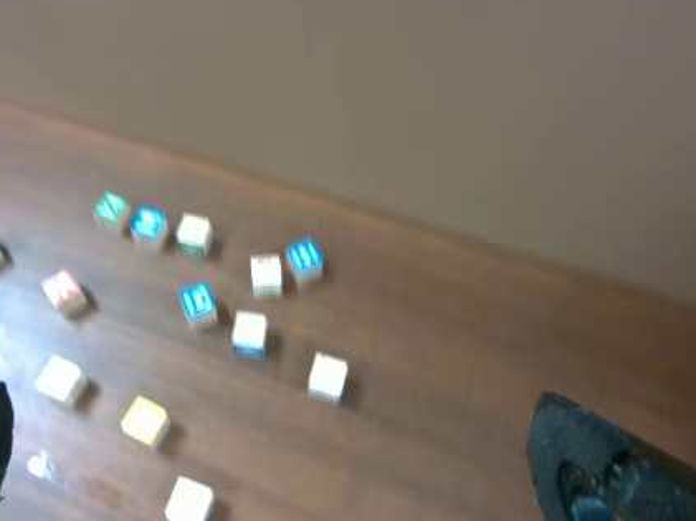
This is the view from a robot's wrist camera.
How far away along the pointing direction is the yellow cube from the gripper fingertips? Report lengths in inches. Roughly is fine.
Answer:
11 inches
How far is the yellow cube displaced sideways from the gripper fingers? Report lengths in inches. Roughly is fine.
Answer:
4 inches to the left
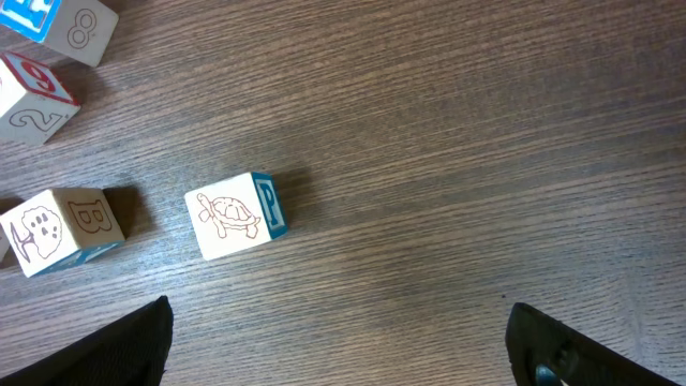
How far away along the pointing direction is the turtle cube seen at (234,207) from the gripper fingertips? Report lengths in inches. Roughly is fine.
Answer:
2 inches
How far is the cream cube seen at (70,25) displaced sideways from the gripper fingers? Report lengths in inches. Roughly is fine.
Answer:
5 inches to the left
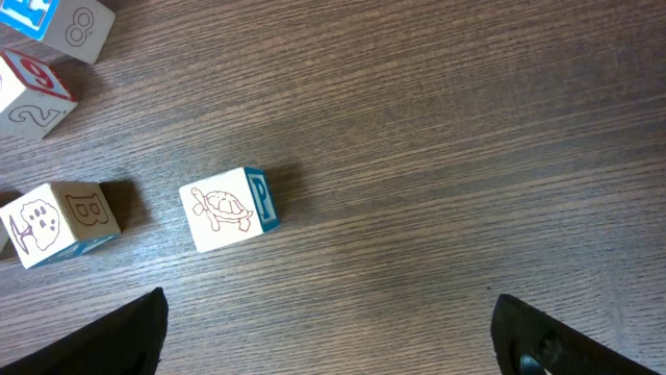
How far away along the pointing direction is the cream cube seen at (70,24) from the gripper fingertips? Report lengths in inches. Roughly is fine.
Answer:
4 inches
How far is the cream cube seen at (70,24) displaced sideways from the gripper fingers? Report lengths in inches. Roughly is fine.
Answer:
5 inches to the left
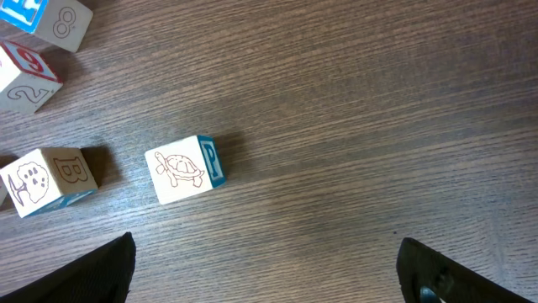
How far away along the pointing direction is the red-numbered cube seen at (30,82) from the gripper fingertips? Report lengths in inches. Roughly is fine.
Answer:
4 inches
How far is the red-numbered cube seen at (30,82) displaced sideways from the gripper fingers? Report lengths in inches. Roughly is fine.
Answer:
6 inches to the left
